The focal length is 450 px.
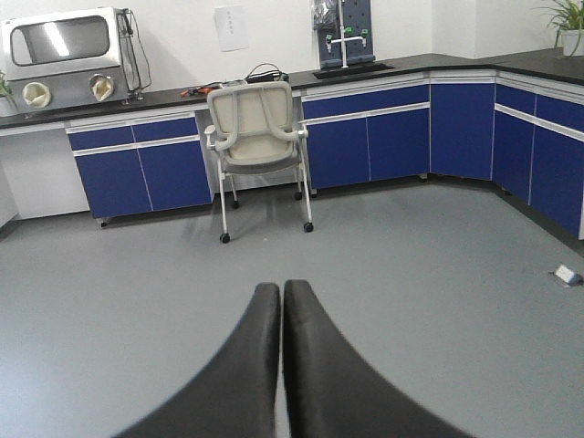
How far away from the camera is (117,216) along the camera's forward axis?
309.2 cm

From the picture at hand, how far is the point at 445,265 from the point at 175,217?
1.728 meters

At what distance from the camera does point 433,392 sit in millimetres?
1368

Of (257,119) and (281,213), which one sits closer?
(257,119)

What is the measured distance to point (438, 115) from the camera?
274.1 cm

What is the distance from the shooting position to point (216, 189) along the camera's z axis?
2.990m

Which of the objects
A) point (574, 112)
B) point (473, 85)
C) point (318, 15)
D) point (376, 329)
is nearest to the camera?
point (376, 329)

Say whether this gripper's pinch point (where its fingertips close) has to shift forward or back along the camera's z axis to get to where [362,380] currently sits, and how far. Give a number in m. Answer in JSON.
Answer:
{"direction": "back", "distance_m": 0.047}

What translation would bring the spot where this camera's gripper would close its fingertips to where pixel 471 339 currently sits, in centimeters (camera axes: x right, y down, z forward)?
(64.7, 44.9, 142.9)

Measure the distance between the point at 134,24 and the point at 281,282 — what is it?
6.826 feet

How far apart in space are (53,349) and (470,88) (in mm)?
2423

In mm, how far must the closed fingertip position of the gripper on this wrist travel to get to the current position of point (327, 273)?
1985

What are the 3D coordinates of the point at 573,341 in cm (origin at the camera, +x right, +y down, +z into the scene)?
(95.3, 46.4, 148.2)

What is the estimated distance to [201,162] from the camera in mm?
2795

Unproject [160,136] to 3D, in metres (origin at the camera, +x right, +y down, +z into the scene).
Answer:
(-0.728, -0.379, 2.720)

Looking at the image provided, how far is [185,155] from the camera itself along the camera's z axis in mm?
2774

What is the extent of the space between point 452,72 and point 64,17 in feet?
7.542

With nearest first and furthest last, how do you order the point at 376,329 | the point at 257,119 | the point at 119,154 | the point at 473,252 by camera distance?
the point at 376,329, the point at 473,252, the point at 257,119, the point at 119,154

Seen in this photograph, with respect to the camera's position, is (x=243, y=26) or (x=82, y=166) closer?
(x=82, y=166)

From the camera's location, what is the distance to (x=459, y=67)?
2545mm

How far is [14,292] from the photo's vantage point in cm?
232.0

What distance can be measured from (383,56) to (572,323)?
228.5 centimetres

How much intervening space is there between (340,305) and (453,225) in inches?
33.93

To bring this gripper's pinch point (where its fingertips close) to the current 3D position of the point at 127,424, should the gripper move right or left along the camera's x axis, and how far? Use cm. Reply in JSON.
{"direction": "left", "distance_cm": 47.3}

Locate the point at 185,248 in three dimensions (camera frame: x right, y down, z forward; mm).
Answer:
(-530, 273, 2506)

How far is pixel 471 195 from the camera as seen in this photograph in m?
2.636

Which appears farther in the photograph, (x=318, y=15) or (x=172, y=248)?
(x=318, y=15)
